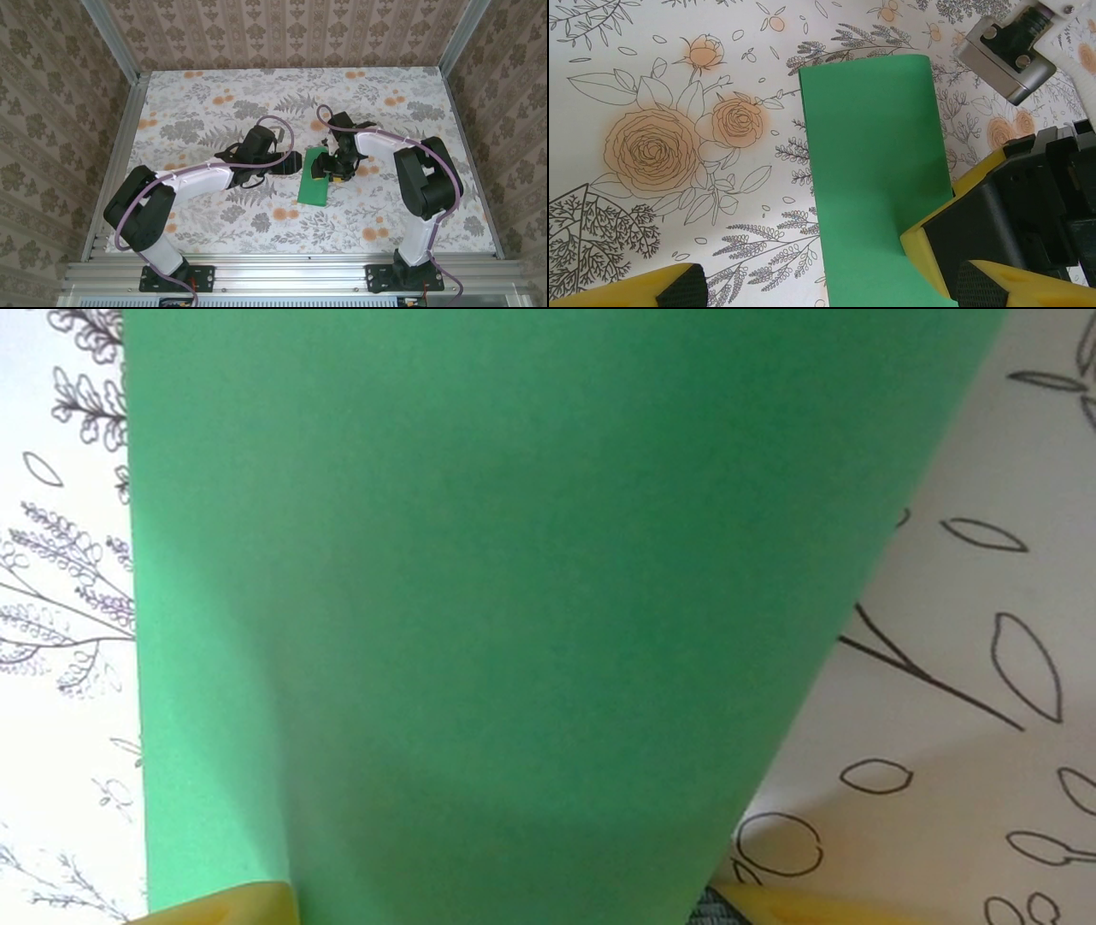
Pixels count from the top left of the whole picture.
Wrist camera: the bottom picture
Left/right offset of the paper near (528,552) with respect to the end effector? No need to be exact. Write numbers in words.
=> right: two millimetres
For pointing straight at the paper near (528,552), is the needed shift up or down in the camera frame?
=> up
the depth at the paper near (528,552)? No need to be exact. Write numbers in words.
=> sixty-six millimetres
